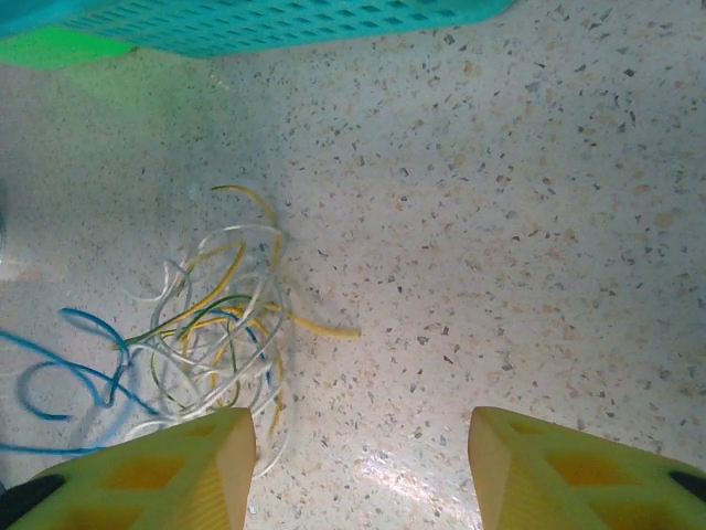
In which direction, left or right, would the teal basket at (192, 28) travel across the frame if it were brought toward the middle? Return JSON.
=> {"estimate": "right"}
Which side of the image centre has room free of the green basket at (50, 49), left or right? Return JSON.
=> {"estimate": "right"}
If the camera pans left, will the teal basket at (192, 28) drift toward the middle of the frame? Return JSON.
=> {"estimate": "yes"}
